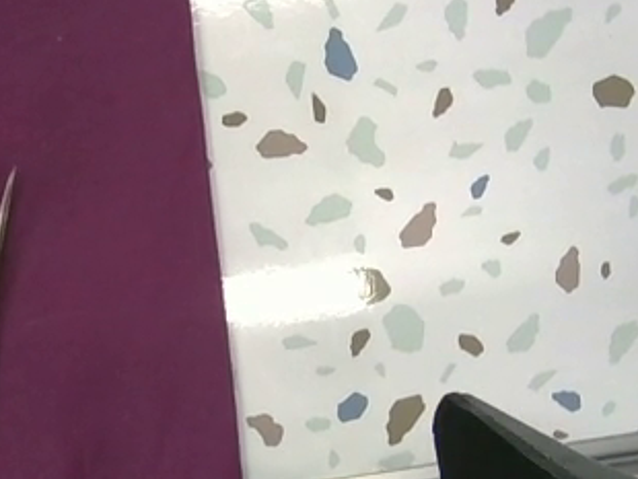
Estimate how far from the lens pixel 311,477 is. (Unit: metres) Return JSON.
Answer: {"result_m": 0.374}
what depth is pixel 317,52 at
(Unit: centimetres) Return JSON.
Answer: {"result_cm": 34.7}
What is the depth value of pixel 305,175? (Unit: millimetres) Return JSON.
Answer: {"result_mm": 353}
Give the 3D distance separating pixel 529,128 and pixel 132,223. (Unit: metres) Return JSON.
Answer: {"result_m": 0.177}
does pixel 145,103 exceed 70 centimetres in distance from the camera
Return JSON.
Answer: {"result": false}
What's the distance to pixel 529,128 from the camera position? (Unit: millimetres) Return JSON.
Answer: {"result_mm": 372}
